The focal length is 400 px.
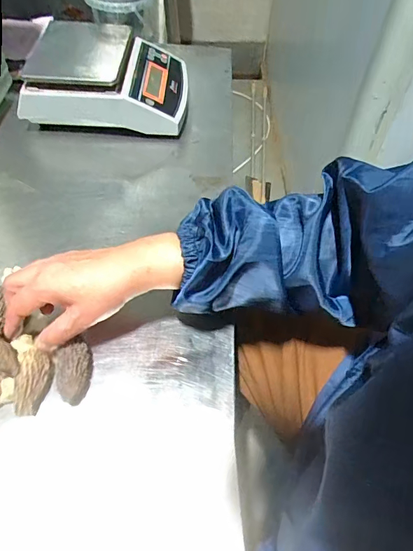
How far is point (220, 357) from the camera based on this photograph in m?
0.420

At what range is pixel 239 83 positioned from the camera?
1885 mm

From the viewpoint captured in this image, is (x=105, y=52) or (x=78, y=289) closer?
(x=78, y=289)

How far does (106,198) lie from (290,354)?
31.9 cm

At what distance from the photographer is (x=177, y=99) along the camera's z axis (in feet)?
2.104

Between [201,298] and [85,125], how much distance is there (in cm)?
41.9

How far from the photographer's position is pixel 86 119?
61.4cm

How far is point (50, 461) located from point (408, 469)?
36.6 centimetres

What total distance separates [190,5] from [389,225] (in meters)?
2.015

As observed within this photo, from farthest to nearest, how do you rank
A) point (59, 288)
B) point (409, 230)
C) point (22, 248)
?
point (22, 248), point (59, 288), point (409, 230)

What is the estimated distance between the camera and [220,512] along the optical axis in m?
0.352

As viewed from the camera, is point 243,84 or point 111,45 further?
point 243,84

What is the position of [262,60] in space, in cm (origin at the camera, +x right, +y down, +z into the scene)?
(29.2, -111.1, 204.9)

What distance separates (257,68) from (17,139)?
1.752m

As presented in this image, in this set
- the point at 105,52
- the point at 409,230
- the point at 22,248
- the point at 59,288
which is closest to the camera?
the point at 409,230

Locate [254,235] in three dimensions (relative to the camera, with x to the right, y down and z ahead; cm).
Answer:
(4.0, -3.3, 32.7)

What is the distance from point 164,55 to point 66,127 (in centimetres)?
21.4

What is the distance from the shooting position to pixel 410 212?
26.1cm

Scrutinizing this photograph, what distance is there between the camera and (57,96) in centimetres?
57.8

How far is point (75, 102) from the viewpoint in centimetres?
58.6

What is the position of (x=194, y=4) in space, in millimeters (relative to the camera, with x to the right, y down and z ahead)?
(-58, -1273, 1860)

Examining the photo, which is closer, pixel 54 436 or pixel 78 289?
pixel 78 289

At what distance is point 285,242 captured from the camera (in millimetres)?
345
